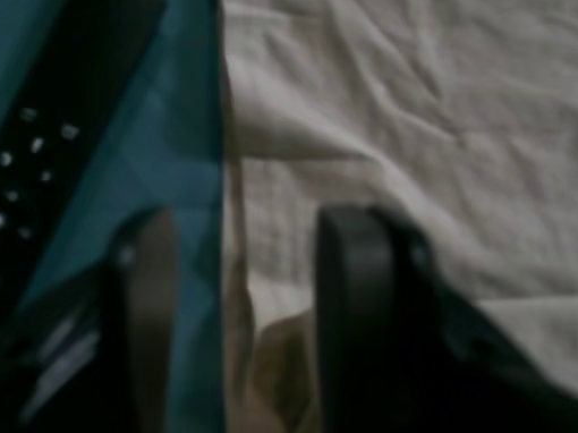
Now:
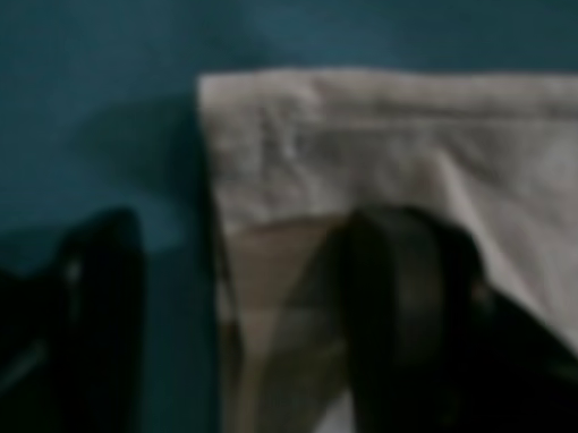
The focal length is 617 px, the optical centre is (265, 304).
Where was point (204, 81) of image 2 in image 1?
out of view
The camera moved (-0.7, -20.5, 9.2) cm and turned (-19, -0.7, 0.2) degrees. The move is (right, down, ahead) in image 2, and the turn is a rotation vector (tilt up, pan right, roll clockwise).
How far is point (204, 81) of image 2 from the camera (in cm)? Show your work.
Match in image 1: out of view, so can't triangulate
Depth by eye: about 10.2 cm
